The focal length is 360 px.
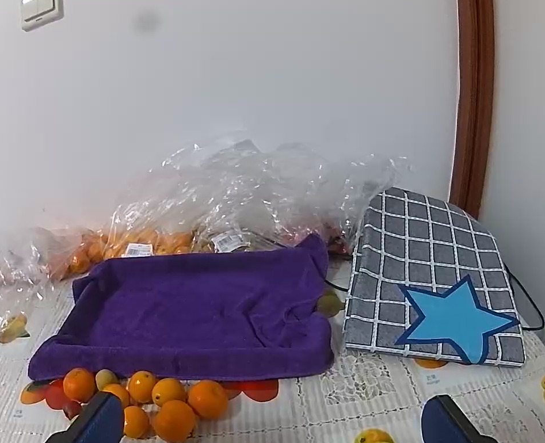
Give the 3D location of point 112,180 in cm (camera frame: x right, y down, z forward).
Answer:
(-30.9, -9.1, 64.2)

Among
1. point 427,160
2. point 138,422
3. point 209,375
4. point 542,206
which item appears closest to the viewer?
point 138,422

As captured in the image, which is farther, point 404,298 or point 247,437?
point 404,298

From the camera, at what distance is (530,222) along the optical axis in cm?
50.3

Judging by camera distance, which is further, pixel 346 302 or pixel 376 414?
pixel 346 302

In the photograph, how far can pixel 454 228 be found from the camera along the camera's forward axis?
52.7cm

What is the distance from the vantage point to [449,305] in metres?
0.412

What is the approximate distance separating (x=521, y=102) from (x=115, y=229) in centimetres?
76.9

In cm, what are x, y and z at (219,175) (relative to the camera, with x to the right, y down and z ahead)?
(-9.2, -8.3, 61.8)

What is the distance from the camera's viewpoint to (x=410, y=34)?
584mm

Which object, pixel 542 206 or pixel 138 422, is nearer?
pixel 138 422

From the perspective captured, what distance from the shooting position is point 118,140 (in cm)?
61.5

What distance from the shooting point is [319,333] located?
369mm

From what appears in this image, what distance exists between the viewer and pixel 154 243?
58.1 centimetres

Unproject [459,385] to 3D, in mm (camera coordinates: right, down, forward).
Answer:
(211, 172, 323)

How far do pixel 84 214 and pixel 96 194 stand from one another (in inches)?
2.14

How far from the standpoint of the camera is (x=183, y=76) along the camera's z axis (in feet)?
1.928

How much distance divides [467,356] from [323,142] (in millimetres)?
456

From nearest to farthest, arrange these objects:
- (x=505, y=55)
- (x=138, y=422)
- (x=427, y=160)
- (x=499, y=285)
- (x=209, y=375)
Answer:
(x=138, y=422) → (x=209, y=375) → (x=499, y=285) → (x=505, y=55) → (x=427, y=160)

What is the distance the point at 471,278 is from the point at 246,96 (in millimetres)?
477

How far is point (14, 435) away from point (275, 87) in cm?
65.8

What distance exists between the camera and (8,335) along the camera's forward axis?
1.379 feet

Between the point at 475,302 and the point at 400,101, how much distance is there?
41.1 centimetres
